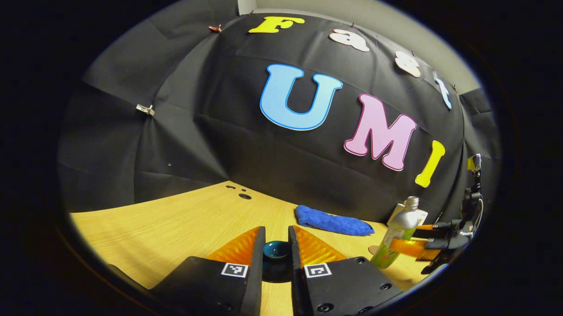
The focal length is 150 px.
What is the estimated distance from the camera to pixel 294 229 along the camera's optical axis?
0.13 metres

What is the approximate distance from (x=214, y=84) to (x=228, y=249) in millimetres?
750

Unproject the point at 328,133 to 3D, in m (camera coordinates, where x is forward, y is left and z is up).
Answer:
(0.580, -0.195, 0.117)

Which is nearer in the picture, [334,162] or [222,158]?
[334,162]

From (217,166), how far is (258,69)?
0.57m

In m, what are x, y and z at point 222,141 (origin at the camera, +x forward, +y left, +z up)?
(0.631, 0.270, 0.087)

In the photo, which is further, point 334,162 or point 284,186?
point 284,186

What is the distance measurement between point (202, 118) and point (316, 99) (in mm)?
525

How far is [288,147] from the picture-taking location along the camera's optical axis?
0.61 meters

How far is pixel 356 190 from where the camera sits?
1.933 ft

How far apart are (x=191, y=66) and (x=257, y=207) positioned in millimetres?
783

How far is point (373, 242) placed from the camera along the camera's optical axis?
365 millimetres

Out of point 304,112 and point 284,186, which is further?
point 284,186

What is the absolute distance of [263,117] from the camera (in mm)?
604

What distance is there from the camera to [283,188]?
64.5cm

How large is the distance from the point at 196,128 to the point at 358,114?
0.73 metres

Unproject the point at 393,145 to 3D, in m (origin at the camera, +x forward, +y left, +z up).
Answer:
(0.535, -0.515, 0.068)

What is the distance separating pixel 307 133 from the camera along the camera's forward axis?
0.59 metres

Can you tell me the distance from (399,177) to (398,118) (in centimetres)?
32.8

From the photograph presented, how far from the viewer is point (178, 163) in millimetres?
553

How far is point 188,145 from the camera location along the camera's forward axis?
1.891ft
